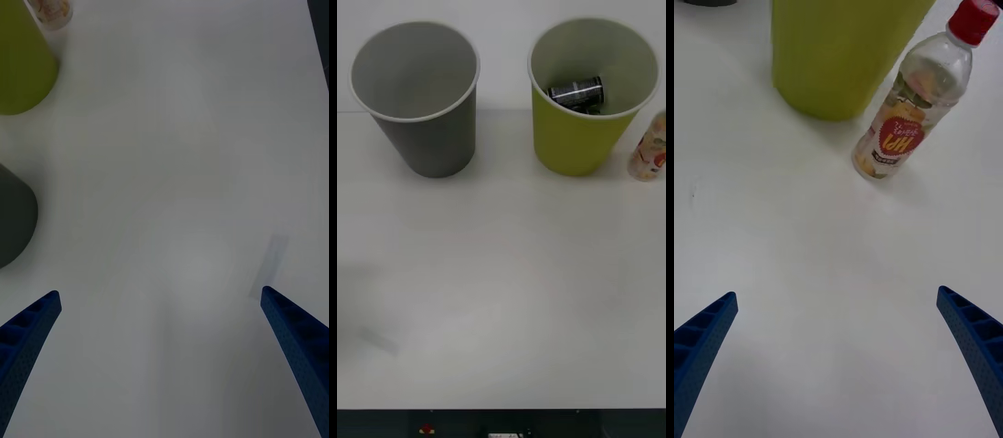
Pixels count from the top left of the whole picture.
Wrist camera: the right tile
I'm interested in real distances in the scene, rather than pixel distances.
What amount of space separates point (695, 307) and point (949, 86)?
298 millimetres

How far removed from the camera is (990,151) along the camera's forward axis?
46.6 cm

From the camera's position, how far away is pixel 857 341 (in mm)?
271

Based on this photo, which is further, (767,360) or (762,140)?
(762,140)

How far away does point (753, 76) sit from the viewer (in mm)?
385

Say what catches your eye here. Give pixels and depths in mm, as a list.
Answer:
- green bin (836, 59): 300 mm
- bottle (911, 110): 261 mm

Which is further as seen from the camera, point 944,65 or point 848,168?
point 848,168

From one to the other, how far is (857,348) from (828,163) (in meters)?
0.23

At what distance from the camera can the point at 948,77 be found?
23.2 cm

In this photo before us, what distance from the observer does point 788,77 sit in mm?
346

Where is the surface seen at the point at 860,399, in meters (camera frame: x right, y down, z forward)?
(0.023, 0.165, 0.246)

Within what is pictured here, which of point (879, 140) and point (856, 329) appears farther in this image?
point (879, 140)

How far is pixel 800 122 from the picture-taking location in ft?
1.23

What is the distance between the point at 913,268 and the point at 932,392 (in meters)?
0.13

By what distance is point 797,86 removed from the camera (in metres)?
0.35

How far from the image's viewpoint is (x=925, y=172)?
0.40 m

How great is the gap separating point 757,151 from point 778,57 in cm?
12.5

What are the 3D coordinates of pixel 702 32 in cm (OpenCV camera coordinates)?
(-19.6, -27.8, 39.1)
